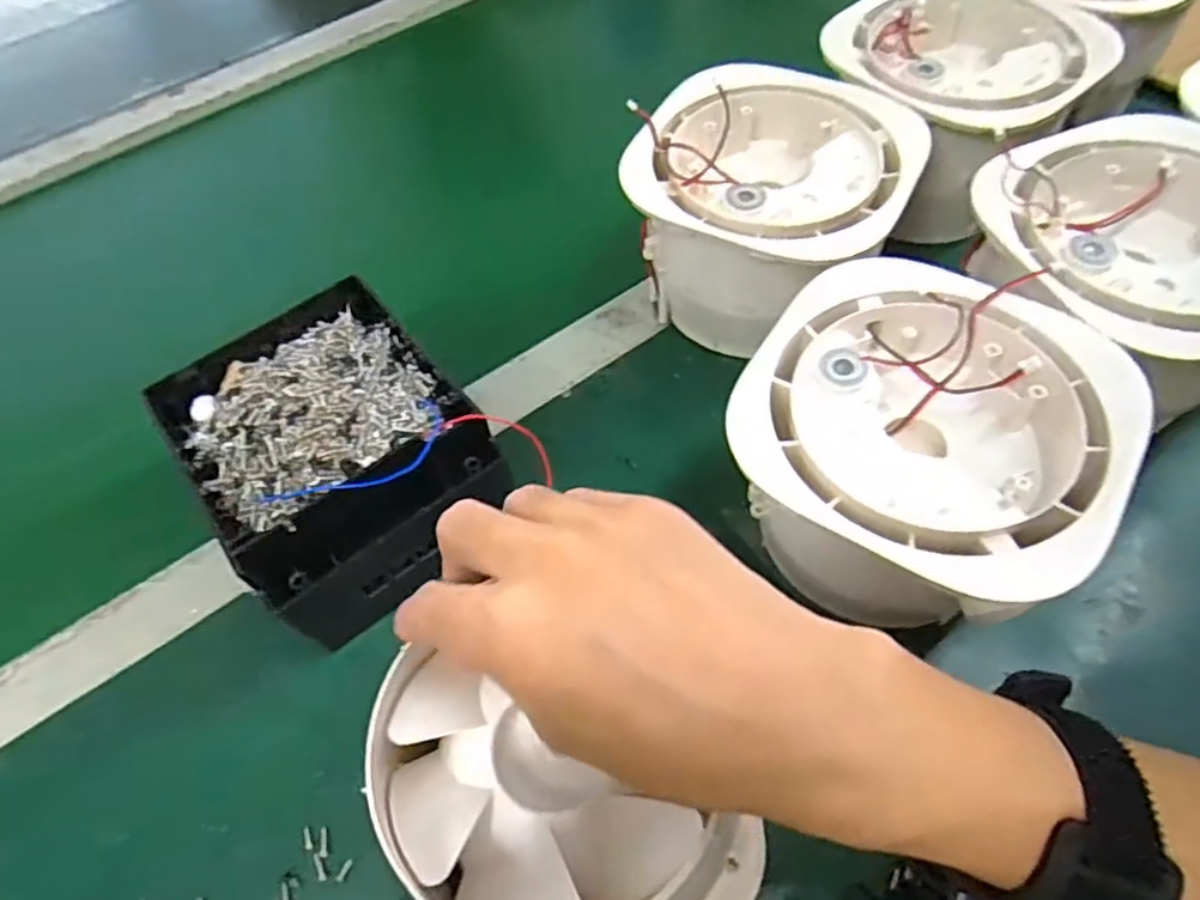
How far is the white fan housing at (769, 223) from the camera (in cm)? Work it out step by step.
Opposite edges: (617, 171), (924, 171)
Actual span ≈ 17.2 cm
Span in pixels = 924 - 617 = 307 px
Focal length ≈ 730 px
Depth = focal length * actual span / span in pixels = 730 * 17.2 / 307 = 40.9 cm
